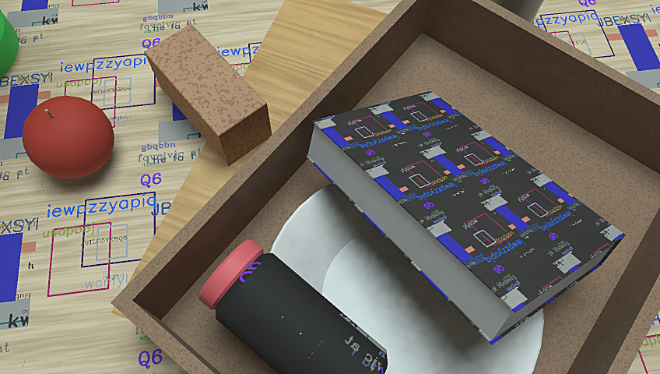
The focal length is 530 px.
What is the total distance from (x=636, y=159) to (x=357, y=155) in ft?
0.944

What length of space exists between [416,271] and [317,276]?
3.25 inches

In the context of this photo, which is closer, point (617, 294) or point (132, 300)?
point (132, 300)

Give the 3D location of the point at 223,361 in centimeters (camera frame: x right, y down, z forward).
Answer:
(-8.4, 13.7, 41.6)

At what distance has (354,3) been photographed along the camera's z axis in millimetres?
576

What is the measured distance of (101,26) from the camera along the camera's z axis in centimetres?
55.8

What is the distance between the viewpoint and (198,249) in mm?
407

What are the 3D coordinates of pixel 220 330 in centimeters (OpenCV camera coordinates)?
(-8.8, 11.6, 42.6)

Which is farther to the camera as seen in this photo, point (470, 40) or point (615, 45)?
point (615, 45)

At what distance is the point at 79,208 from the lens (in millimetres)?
472

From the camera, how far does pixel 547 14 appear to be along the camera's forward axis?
1.884 ft

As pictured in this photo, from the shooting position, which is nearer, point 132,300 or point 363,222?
point 132,300

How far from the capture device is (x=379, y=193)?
14.72 inches

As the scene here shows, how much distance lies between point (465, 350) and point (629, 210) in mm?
203

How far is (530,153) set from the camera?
0.499 m

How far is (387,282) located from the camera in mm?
441

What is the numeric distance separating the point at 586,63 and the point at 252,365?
375mm
